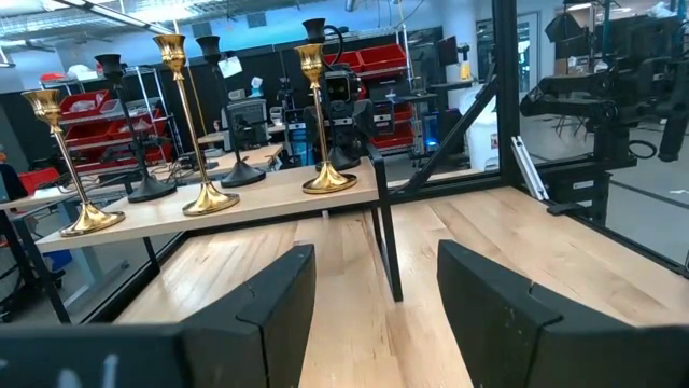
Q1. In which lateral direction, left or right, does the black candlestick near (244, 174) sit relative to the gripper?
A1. Left!

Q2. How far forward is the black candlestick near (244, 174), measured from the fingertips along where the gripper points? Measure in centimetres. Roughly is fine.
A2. 40 centimetres more.

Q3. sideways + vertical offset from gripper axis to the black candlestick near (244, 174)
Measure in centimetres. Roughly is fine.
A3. It's 16 centimetres to the left and 9 centimetres down.

